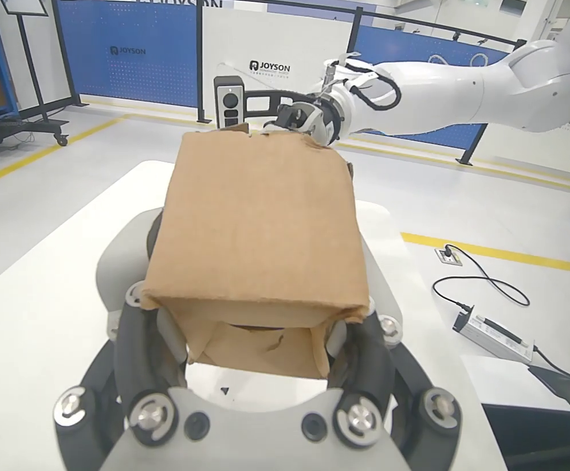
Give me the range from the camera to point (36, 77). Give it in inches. It's roughly 89.6 inches from the lens.
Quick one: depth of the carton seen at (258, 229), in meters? The depth is 0.095 meters.
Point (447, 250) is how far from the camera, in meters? Approximately 1.664 meters.
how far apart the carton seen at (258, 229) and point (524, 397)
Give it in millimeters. That's roughly 796 millimeters.
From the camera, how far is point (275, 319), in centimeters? 9.1 centimeters, roughly.
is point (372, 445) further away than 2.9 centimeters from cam yes
